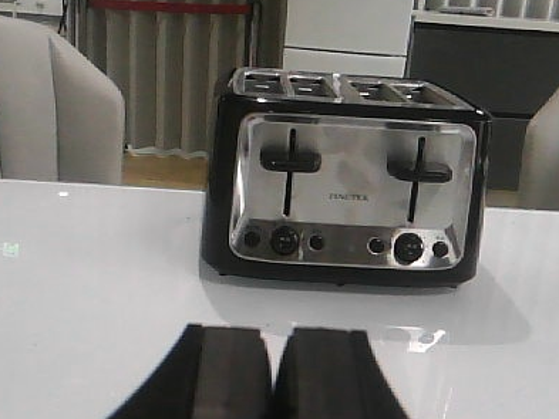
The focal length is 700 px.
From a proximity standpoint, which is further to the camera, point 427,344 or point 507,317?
point 507,317

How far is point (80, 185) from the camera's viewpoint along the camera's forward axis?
91.6 cm

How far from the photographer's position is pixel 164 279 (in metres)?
0.648

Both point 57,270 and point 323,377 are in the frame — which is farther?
point 57,270

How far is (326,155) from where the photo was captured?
0.616m

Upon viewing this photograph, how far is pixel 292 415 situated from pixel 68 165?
1563mm

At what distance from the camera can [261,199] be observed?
0.628m

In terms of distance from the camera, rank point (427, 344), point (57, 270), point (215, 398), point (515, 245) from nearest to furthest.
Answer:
point (215, 398), point (427, 344), point (57, 270), point (515, 245)

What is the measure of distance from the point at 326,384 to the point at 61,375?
422 mm

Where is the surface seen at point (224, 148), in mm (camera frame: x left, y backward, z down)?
(49, -617, -54)

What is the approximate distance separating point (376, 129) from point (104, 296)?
0.909 ft

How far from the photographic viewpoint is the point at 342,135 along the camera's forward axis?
24.05 inches

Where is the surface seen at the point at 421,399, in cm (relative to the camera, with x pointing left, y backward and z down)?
(-9.8, -48.2, 13.2)

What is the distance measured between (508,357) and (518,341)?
3.1 cm

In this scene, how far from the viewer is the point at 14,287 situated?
0.609 m

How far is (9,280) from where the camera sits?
62.1cm

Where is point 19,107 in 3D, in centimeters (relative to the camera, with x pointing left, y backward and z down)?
(55.9, -150.7, -22.0)

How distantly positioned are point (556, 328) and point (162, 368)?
0.573m

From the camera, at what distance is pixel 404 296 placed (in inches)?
25.58

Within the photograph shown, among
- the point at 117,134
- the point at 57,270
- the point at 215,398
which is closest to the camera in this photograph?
the point at 215,398

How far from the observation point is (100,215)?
80.5 cm

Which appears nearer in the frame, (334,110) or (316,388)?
(316,388)

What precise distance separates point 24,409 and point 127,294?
0.591 feet
